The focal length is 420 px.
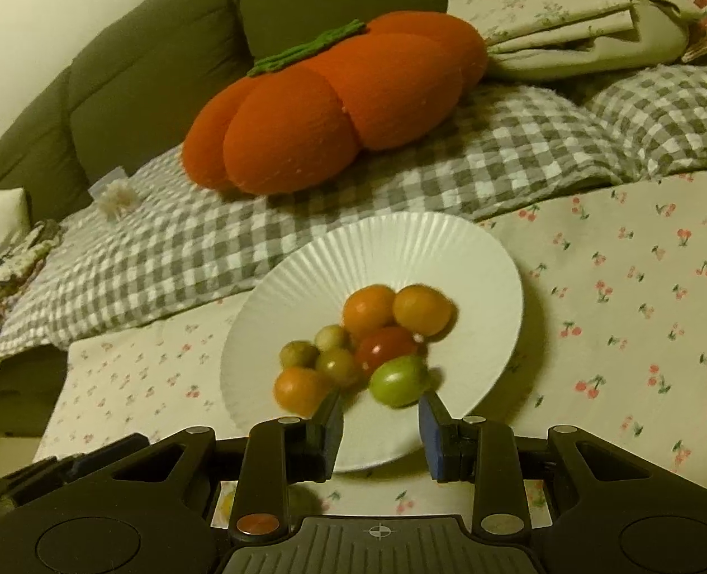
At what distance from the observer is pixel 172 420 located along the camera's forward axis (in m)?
0.32

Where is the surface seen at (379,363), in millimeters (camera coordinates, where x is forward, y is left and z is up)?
(247, -15, -46)

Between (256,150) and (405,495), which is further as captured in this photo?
(256,150)

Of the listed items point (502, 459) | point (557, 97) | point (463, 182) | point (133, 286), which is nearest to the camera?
point (502, 459)

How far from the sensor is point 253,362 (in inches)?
11.47

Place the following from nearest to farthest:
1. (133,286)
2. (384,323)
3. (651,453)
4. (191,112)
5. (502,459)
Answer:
(502,459) → (651,453) → (384,323) → (133,286) → (191,112)

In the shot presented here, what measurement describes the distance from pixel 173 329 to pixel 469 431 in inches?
15.67

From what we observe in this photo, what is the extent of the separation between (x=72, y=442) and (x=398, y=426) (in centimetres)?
37.7

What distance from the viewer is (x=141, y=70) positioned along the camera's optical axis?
80.8cm

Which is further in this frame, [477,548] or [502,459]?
[502,459]

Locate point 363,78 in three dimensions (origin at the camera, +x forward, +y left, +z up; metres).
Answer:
(0.326, -0.006, 0.179)

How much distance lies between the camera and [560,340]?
0.24m

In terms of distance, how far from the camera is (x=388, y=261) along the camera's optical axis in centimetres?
32.2

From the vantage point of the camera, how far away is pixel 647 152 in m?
0.30

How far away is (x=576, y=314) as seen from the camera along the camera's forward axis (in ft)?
0.80

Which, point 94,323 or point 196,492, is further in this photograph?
point 94,323

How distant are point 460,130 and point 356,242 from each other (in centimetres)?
15.7

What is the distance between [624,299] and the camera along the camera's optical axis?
0.770 ft

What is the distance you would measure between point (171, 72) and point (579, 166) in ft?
2.87

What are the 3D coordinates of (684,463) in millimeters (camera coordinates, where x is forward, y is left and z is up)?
(148, -167, -89)

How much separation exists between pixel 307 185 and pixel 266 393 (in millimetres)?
190

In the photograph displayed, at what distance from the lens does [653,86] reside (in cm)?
32.3

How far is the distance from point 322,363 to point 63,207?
1.12 metres
